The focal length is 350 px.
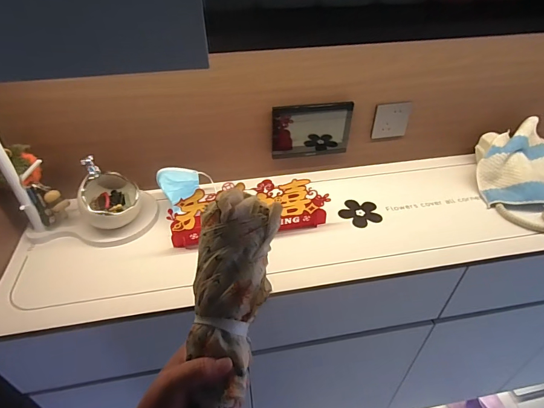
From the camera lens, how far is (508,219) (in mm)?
745

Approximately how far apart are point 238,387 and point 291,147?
2.367 feet

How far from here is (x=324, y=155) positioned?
0.833 metres

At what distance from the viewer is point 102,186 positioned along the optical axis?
2.324 ft

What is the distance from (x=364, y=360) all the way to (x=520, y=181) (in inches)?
35.43

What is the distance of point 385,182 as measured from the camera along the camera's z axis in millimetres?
847

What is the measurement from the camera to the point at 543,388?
1.382 meters

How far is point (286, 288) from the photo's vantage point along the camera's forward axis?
72.3 cm

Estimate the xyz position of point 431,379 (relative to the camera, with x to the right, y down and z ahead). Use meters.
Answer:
(0.645, 0.711, 1.405)

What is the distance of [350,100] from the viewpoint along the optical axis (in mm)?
749

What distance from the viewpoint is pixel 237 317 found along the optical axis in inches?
13.26

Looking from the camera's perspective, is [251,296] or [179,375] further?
[251,296]

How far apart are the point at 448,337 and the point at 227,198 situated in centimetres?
143.0

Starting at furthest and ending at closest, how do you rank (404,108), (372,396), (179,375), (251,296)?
1. (372,396)
2. (404,108)
3. (251,296)
4. (179,375)

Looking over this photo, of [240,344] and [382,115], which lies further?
[382,115]

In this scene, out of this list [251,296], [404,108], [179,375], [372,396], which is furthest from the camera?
[372,396]

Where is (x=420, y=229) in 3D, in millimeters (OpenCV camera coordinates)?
(327, 56, 765)

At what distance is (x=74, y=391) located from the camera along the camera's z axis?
774 mm

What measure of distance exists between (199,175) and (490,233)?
2.085 ft

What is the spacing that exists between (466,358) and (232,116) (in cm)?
137.7

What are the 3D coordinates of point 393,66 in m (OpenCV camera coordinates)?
(0.254, -0.290, 0.731)

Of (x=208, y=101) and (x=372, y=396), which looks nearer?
(x=208, y=101)

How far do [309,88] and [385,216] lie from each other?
0.319 m
